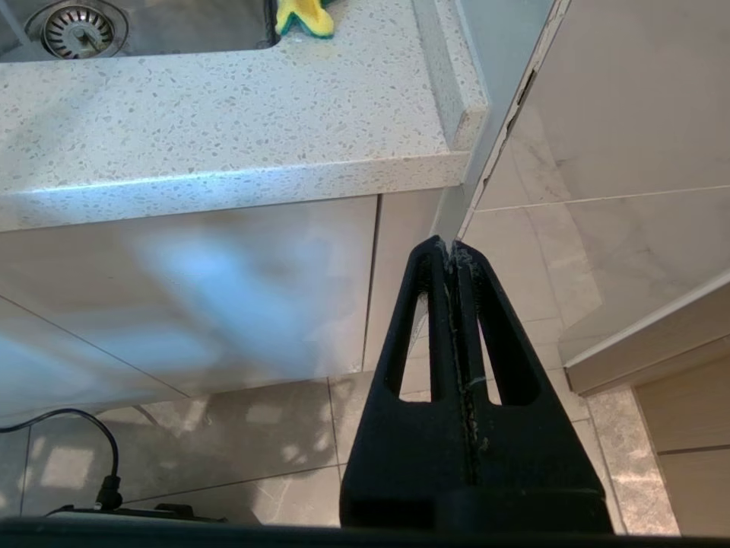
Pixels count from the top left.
is point (x=454, y=165) more distant from the lens than point (x=675, y=268)
Answer in JSON. Answer: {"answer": false}
From point (x=580, y=87), how far is point (x=675, y=268) (cm)? Round it. Answer in JSON. Answer: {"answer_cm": 38}
Could you estimate how far point (x=580, y=87) is from the camera (cm)? Round it. Answer in JSON. Answer: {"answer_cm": 24}
Tell me the distance from the viewpoint to point (x=434, y=184). Use cm. Round it. Answer in JSON. Answer: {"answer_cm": 34}
From where this photo was taken, how far away is point (x=630, y=45) (cm)? Round it. Answer in JSON. Answer: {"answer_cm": 22}
Is point (x=336, y=329) at a shallower depth than point (x=557, y=208)? Answer in JSON. Answer: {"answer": false}
